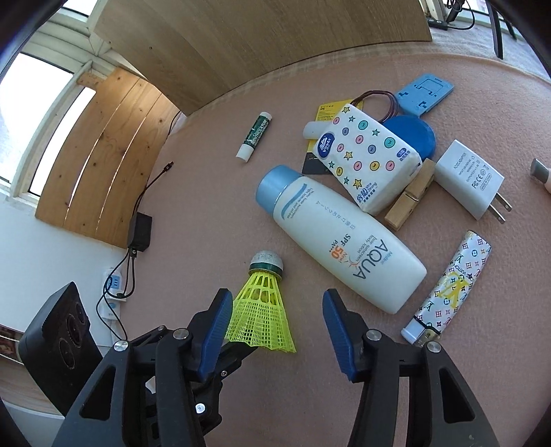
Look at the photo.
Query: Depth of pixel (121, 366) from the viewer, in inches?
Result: 2
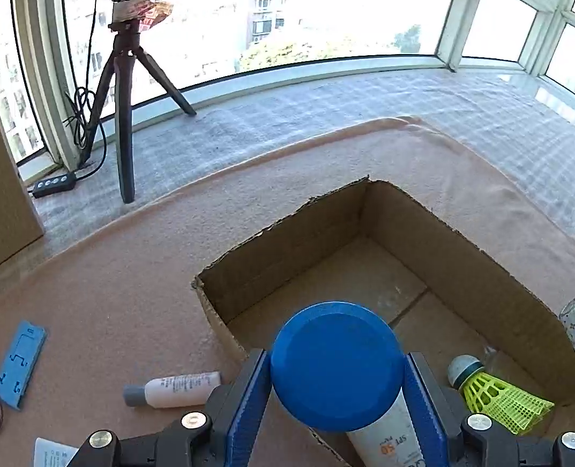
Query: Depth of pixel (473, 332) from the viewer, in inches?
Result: 9
